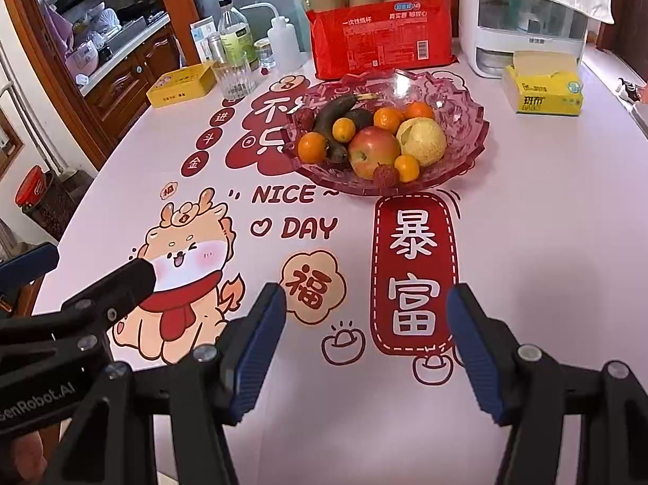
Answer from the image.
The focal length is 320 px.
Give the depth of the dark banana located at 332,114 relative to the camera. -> 440 millimeters.
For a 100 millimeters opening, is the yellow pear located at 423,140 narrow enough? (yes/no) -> Yes.
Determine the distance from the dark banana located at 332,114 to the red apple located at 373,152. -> 95 millimeters.
